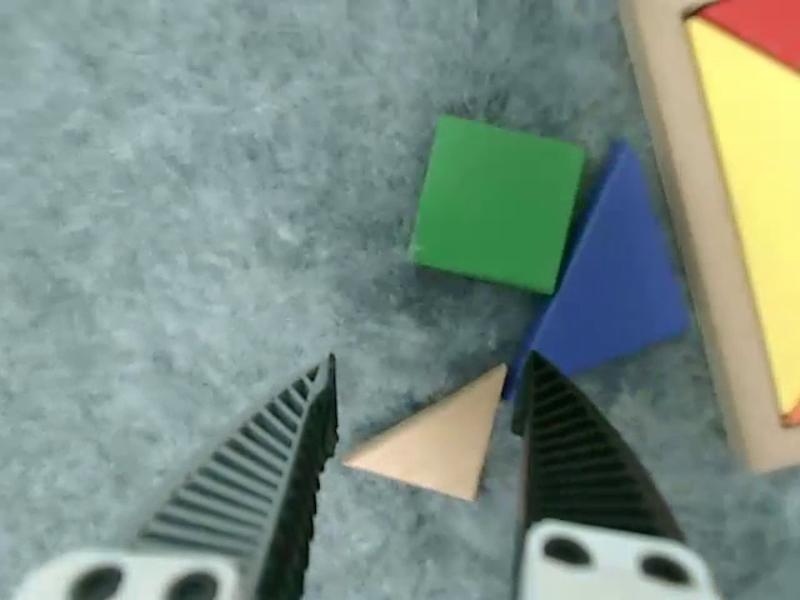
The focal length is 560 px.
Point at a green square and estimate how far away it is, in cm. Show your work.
Position in the image: (496, 203)
Edges: (422, 187), (572, 222)
Span in pixels = sqrt((572 - 422)**2 + (222 - 187)**2) = 154 px
Real span ~ 3.6 cm
Distance = focal length * real span / span in pixels = 560 * 3.6 / 154 = 13.1 cm
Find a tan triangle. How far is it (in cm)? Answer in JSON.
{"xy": [430, 440], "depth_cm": 13.9}
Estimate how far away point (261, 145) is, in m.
0.14
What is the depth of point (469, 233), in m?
0.13
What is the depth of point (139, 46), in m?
0.14
